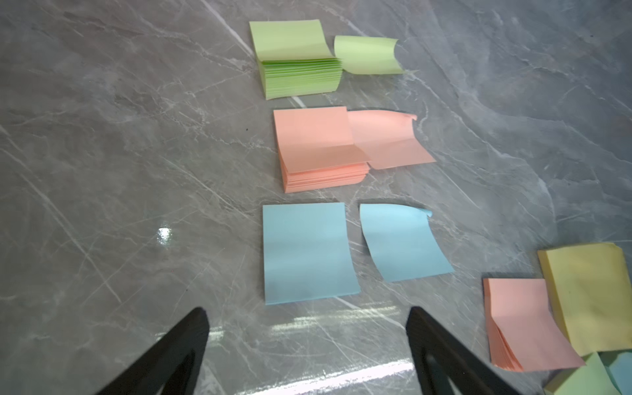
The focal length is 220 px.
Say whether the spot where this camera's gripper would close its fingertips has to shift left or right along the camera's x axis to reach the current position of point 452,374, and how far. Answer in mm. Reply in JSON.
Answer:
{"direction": "right", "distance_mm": 46}

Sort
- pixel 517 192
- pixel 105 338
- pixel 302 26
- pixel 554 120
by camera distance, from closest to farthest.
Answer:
pixel 105 338
pixel 302 26
pixel 517 192
pixel 554 120

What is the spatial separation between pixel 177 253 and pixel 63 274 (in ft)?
0.25

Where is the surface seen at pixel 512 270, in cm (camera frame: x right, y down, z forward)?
(22.6, 7.9, 24.5)

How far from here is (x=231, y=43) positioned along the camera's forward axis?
8.80 inches

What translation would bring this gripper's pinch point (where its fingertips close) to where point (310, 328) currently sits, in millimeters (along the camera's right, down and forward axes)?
(2, 58, 96)

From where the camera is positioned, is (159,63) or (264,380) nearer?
(264,380)

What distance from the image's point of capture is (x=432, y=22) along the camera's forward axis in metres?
0.29

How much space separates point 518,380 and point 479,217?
15.5 cm

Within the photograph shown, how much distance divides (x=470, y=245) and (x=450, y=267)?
5.4 centimetres

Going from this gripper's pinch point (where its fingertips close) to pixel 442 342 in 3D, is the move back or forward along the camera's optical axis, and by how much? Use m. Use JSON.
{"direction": "back", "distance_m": 0.020}

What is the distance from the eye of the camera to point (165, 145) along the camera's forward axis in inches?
7.58

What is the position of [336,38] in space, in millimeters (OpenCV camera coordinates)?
(31, -161, 243)

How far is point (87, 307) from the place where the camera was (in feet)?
0.53

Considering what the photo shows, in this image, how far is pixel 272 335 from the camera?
183 millimetres

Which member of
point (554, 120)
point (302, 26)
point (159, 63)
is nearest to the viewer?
point (159, 63)

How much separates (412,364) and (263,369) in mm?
135

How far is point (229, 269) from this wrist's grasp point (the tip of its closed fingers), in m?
0.11

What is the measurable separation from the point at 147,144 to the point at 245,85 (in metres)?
0.10

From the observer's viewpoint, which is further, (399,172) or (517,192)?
(517,192)

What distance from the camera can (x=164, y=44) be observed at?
20.9cm

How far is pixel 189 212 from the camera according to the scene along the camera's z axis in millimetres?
187

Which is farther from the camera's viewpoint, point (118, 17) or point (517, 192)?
point (517, 192)

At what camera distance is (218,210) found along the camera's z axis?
0.19 m

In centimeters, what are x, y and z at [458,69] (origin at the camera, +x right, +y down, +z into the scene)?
(19.3, -14.9, 28.4)

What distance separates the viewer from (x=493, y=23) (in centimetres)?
31.6

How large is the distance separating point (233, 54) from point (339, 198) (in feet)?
0.56
